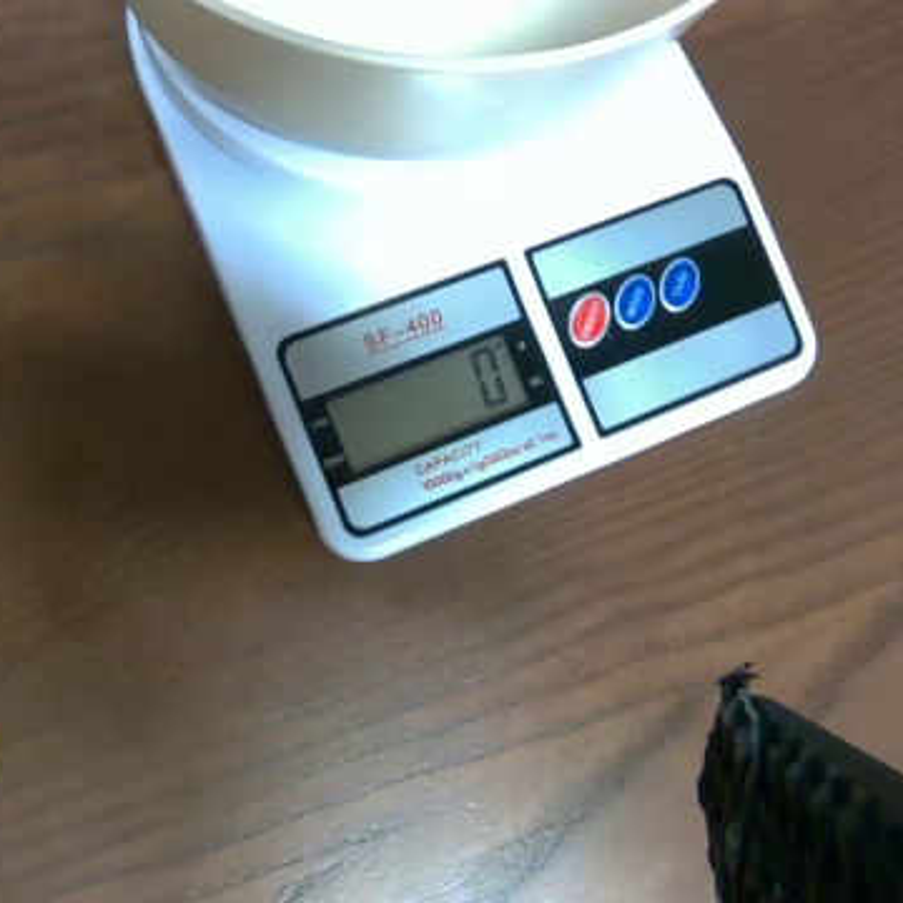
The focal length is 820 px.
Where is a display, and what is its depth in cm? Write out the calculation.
Pixel: (457, 390)
Endpoints: (339, 438), (516, 367)
Span in the image = sqrt((516 - 339)^2 + (438 - 367)^2) = 191 px
Actual span: about 5.1 cm
Distance = focal length * actual span / span in the image = 820 * 5.1 / 191 = 21.9 cm
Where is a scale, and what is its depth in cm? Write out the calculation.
Pixel: (520, 304)
Endpoints: (227, 297), (712, 103)
Span in the image = sqrt((712 - 227)^2 + (297 - 103)^2) = 522 px
Actual span: about 15.1 cm
Distance = focal length * actual span / span in the image = 820 * 15.1 / 522 = 23.7 cm
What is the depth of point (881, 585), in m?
0.232
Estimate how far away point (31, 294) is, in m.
0.233
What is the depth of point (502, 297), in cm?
22.0
